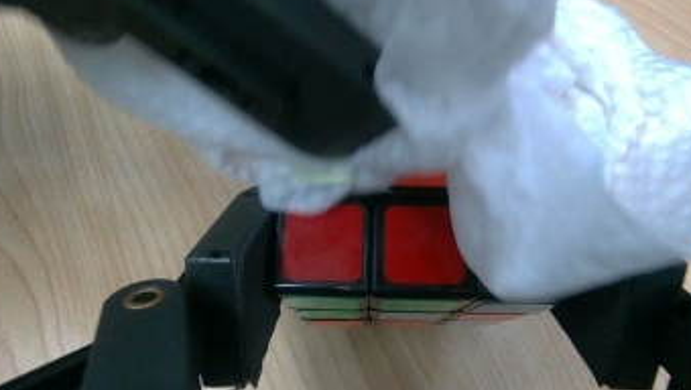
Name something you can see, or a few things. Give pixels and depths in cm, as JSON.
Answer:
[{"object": "cube puzzle", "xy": [374, 246], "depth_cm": 8.3}, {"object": "white paper tissue", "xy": [570, 155], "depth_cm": 5.7}]

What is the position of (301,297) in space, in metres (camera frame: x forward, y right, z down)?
(0.085, -0.008, 0.020)

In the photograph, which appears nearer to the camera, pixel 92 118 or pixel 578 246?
pixel 578 246

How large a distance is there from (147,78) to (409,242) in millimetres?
52

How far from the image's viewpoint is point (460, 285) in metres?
0.081

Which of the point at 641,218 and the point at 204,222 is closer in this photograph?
the point at 641,218

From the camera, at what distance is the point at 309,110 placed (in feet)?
0.212

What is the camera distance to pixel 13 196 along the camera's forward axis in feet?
0.617

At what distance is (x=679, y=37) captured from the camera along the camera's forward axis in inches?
9.56

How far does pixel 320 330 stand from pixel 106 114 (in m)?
0.143

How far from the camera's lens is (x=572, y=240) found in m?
0.060

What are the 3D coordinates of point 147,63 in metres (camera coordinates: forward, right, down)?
(0.065, -0.029, -0.019)

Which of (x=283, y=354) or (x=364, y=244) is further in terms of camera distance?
(x=283, y=354)

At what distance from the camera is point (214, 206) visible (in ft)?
0.608

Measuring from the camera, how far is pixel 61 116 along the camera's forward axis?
209mm

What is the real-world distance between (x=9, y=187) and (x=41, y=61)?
0.075 metres

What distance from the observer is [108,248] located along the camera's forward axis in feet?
0.577
